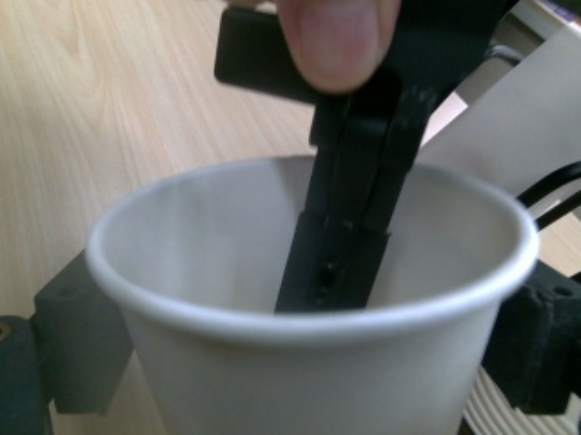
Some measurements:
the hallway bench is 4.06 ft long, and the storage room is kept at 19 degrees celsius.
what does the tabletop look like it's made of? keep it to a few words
light-coloured wood
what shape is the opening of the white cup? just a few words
round, like a circle
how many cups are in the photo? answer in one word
one
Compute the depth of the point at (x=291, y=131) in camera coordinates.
31.5 cm
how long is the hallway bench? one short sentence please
the hallway bench is 4.06 ft long.
